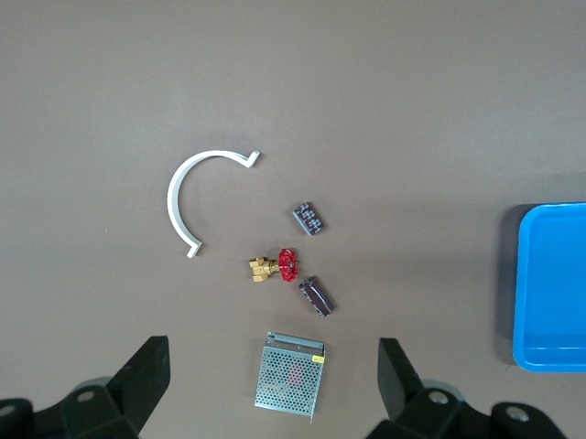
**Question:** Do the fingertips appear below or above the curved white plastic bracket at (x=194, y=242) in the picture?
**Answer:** Below

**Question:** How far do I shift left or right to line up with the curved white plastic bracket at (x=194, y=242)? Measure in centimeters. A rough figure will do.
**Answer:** Left: 15 centimeters

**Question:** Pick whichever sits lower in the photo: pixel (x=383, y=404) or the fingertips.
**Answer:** Pixel (x=383, y=404)

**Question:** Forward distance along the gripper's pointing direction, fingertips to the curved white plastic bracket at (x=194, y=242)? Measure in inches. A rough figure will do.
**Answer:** 16 inches

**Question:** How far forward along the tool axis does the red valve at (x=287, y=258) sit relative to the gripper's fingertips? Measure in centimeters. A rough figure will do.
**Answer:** 38 centimeters

